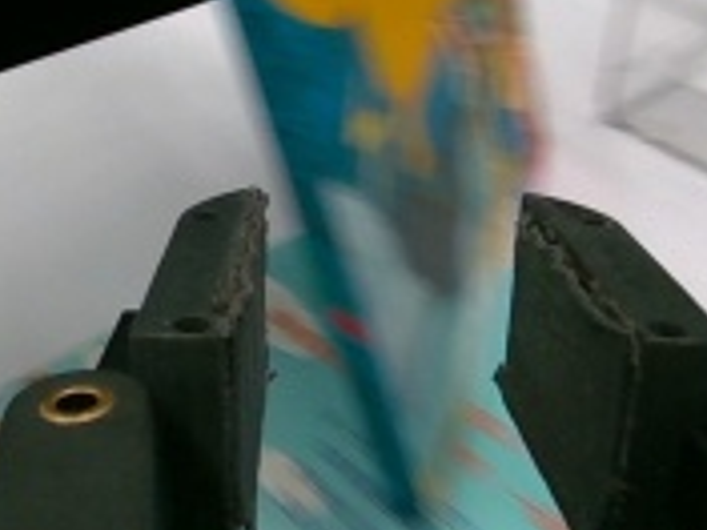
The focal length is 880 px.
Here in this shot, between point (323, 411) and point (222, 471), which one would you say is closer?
point (222, 471)

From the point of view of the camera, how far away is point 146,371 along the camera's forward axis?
0.244ft

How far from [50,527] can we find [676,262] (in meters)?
0.288

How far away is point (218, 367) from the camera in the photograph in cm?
7.4

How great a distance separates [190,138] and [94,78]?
7.9 centimetres

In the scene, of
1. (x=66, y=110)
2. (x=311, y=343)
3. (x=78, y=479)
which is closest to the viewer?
(x=78, y=479)

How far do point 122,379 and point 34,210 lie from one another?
0.298 metres

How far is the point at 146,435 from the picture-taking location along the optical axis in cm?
6.8

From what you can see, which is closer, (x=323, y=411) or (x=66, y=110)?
(x=323, y=411)

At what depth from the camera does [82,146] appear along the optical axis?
1.248 ft

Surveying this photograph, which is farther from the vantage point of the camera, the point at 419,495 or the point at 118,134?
the point at 118,134

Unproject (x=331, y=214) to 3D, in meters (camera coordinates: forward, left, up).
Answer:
(0.164, 0.004, 0.009)

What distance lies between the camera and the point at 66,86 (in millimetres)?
419

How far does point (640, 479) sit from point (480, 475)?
135 millimetres

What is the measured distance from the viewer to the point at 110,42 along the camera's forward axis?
450mm

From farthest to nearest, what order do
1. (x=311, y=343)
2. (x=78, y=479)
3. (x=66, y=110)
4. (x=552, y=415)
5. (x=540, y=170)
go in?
(x=66, y=110) > (x=540, y=170) > (x=311, y=343) > (x=552, y=415) > (x=78, y=479)

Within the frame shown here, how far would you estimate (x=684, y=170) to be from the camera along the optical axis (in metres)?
0.349

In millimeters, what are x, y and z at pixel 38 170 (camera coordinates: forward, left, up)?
(369, 136, 41)

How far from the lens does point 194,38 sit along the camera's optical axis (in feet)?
1.466

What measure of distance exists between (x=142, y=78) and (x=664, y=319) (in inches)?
14.90

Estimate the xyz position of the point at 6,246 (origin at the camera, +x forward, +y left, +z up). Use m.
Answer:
(0.333, 0.135, 0.007)

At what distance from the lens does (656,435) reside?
7.8cm

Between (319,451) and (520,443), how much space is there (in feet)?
0.165
